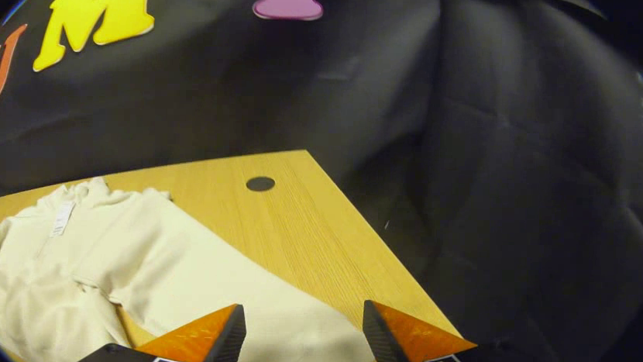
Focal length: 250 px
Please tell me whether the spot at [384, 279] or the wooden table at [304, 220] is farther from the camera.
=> Looks like the wooden table at [304, 220].
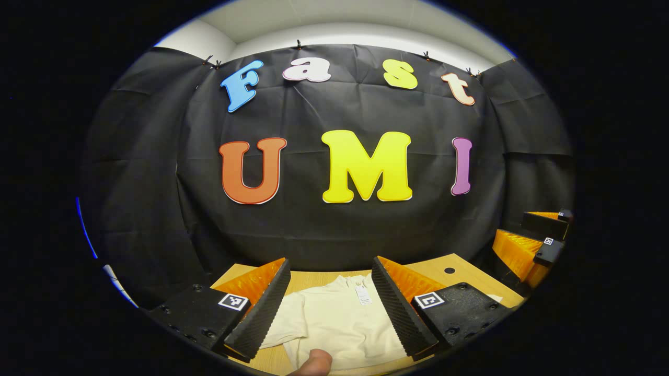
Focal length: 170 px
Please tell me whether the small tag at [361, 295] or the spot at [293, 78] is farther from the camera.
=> Looks like the spot at [293, 78].
